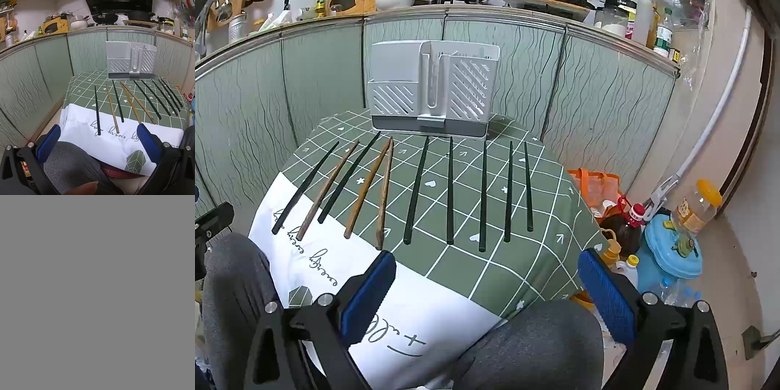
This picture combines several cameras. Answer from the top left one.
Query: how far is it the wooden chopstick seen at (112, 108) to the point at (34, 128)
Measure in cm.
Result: 72.8 centimeters
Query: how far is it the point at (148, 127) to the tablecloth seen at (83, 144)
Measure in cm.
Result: 19.0 centimeters
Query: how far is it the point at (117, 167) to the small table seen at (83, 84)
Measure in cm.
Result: 36.3 centimeters
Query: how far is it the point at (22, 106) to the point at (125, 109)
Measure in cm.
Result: 68.9 centimeters
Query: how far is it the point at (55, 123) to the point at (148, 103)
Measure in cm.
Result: 84.3 centimeters
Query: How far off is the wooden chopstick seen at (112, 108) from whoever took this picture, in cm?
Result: 29.4 centimeters
